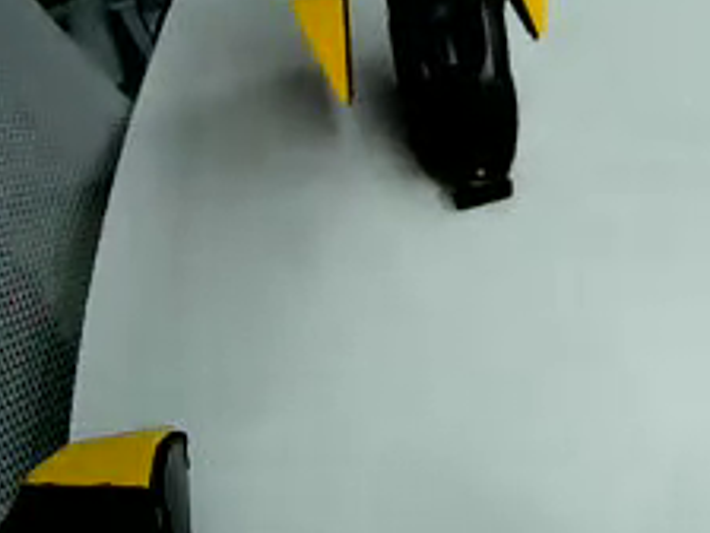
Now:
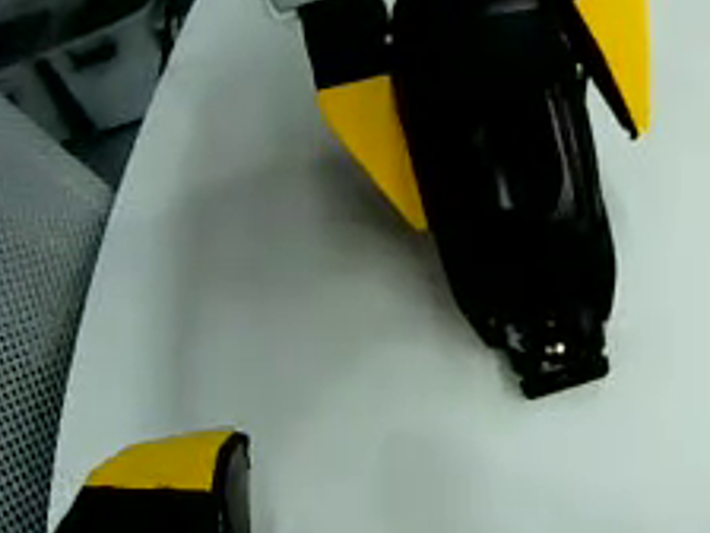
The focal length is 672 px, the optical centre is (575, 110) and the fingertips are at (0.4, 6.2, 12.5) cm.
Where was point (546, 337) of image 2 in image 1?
[472, 163]
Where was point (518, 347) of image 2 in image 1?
[444, 174]
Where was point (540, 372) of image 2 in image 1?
[468, 186]
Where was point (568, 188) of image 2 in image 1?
[490, 64]
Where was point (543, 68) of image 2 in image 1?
out of view
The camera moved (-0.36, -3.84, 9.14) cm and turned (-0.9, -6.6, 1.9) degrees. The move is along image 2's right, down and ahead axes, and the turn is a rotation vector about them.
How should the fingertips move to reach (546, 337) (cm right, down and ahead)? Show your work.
Match in image 1: (472, 163)
Lens distortion: small
Corrected for the turn = (472, 163) rotated by (0.9, 6.6, -1.9) degrees = (552, 154)
Parallax in y = 154 - 337 = -183 px
Pixels from centre = 154 - 110 = 44 px
Depth = (focal length * move down - pixels from centre * move ahead) / parallax = (672 * (-3.84) - 44 * 9.14) / (-183) = (-2580.48 - 402.16) / (-183) = -2982.64 / (-183) = 16.3 cm
Right of the camera: about -0.8 cm
Down from the camera: about 5.7 cm
Offset = (right, down, depth) - fingertips = (-0.8, 5.7, 16.3) - (0.4, 6.2, 12.5) = (-1.2, -0.5, 3.8) cm
Is that point where the fingertips would close? no
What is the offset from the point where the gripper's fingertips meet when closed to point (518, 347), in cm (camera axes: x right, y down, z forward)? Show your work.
Match in image 1: (444, 174)
Lens distortion: small
Corrected for the turn = (444, 174) rotated by (0.9, 6.6, -1.9) degrees = (525, 165)
Parallax in y = 165 - 347 = -182 px
Pixels from centre = 165 - 110 = 55 px
Depth = (focal length * move down - pixels from centre * move ahead) / parallax = (672 * (-3.84) - 55 * 9.14) / (-182) = (-2580.48 - 502.7) / (-182) = -3083.18 / (-182) = 16.9 cm
Right of the camera: about -1.5 cm
Down from the camera: about 6.2 cm
Offset = (right, down, depth) - fingertips = (-1.5, 6.2, 16.9) - (0.4, 6.2, 12.5) = (-1.9, 0.0, 4.4) cm
Is that point where the fingertips would close? no
